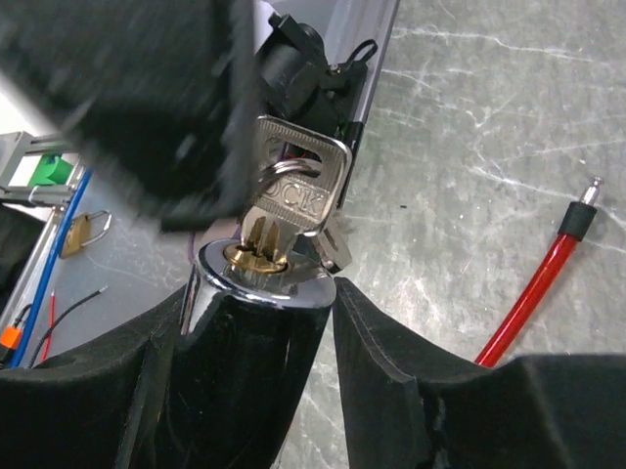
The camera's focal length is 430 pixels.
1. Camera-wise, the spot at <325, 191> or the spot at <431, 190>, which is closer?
The spot at <325, 191>
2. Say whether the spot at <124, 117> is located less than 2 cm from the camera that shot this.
Nope
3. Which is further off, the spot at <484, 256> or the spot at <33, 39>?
The spot at <484, 256>
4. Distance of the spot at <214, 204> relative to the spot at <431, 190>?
38 cm
